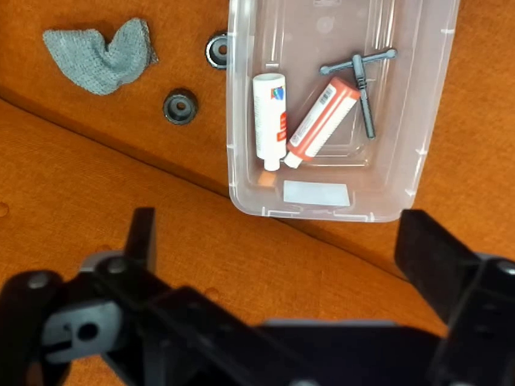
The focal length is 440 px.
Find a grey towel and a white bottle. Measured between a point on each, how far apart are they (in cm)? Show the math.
Grey towel: pixel (100, 58), depth ≈ 72.1 cm
White bottle: pixel (270, 117), depth ≈ 73.9 cm
Difference across the image ≈ 29.4 cm
Depth difference = 73.9 − 72.1 = 1.8 cm
Straight-line distance = √(difference across the image² + depth difference²) = √(29.4² + 1.8²) = 29.5 cm
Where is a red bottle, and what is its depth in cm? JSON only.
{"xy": [324, 123], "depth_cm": 72.5}
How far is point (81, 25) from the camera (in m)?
0.76
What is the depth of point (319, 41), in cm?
71.4
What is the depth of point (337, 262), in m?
0.85
